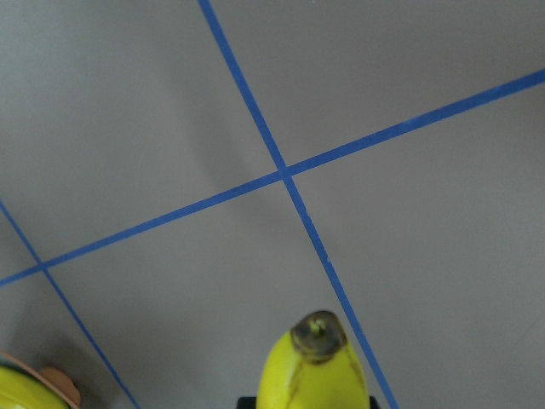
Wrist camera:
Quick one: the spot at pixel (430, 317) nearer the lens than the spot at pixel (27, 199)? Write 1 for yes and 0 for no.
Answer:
1
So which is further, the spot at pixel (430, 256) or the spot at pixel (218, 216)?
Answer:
the spot at pixel (218, 216)
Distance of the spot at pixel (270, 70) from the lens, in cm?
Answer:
35.6 cm
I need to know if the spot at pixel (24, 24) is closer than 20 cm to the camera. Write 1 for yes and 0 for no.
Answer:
0
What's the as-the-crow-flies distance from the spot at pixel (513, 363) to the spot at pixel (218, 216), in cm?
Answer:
34.0 cm
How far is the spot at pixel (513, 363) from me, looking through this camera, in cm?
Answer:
39.6 cm
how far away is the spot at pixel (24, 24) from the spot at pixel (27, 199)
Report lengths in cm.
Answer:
22.1 cm
